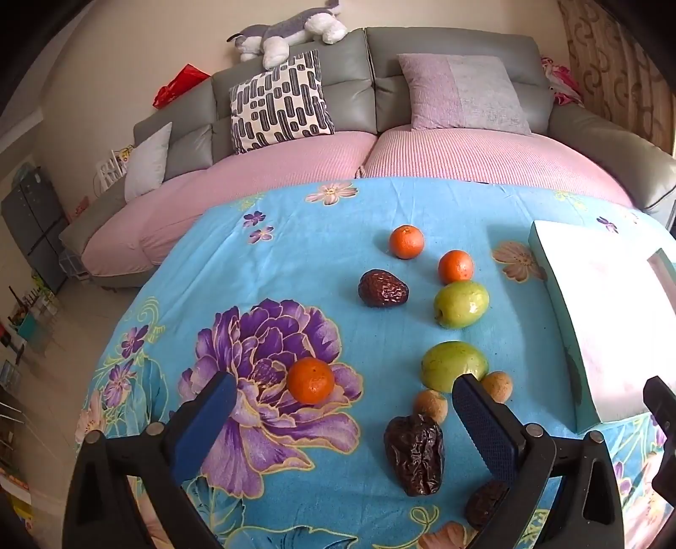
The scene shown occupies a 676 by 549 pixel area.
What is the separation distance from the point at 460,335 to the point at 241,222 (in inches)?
11.10

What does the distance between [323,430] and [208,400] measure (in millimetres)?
98

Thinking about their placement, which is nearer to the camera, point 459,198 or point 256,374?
point 256,374

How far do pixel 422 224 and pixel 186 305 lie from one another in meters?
0.274

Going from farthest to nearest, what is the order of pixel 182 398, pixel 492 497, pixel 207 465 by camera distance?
pixel 182 398 > pixel 207 465 > pixel 492 497

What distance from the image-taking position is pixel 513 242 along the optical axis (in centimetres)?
27.0

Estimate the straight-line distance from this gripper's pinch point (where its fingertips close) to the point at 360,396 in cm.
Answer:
5.2

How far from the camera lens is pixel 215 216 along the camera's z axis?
0.319 metres

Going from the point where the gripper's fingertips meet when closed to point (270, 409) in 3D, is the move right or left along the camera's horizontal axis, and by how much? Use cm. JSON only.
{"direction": "left", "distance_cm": 4.9}

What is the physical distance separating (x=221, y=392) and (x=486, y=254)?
0.281 meters

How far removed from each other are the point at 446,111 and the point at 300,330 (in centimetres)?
76.5

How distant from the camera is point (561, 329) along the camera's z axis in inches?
7.31

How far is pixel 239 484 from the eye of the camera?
0.127 metres

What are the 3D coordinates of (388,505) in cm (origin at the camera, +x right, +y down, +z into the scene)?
(2.8, 12.6, 11.8)

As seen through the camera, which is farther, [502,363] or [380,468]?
[502,363]

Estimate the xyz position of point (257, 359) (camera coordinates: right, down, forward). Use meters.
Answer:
(-0.065, 0.047, 0.187)

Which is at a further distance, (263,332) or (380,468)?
(263,332)

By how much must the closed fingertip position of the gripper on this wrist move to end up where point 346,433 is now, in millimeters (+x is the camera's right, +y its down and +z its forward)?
(3, 53, 22)

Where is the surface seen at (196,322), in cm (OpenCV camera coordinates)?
(-13.3, 2.2, 20.9)

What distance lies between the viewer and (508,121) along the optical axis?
20.26 inches

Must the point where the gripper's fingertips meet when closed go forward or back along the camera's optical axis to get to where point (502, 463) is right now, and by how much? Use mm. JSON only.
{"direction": "back", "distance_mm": 71}

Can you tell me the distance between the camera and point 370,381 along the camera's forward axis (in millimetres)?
175

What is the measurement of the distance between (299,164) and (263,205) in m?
0.204

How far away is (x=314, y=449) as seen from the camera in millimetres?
145

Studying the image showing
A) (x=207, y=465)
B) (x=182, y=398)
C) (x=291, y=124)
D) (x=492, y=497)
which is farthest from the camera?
(x=291, y=124)

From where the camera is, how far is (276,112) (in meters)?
0.673

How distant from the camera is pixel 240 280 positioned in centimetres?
24.0
